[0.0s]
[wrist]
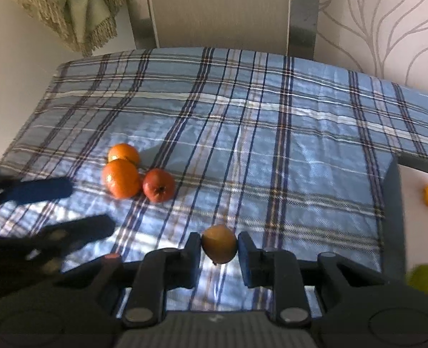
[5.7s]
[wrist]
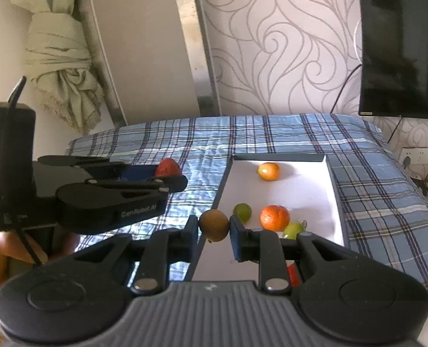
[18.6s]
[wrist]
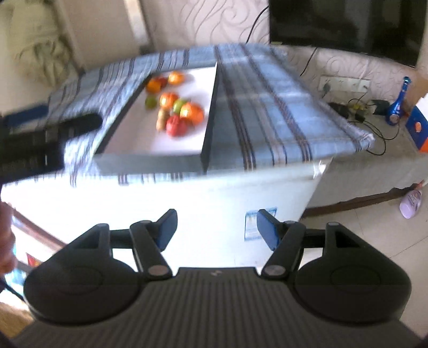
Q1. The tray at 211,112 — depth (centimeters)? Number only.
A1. 30.7

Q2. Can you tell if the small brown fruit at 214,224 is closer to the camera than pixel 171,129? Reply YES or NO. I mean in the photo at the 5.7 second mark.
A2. YES

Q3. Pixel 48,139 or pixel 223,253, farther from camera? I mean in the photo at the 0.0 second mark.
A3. pixel 48,139

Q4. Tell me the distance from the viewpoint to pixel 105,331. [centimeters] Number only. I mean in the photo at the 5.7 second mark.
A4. 3.6

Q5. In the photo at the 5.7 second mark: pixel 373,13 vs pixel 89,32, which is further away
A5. pixel 89,32

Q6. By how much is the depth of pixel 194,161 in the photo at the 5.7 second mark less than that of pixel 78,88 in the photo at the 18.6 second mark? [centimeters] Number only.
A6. 10.1

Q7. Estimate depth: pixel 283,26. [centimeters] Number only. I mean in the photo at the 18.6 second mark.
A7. 57.4

